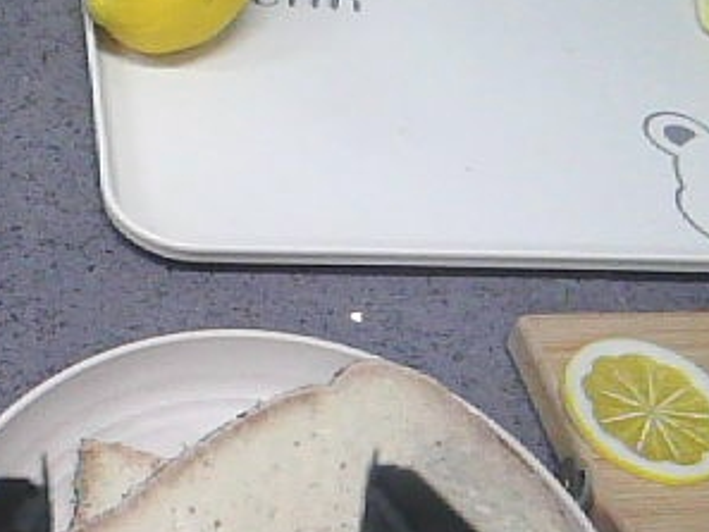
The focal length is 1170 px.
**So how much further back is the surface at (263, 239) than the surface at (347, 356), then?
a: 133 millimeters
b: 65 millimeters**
b

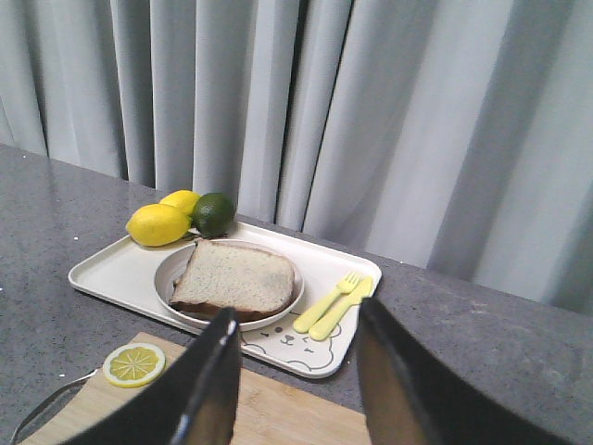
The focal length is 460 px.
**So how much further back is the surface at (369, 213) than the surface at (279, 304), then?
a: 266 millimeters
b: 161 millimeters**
a

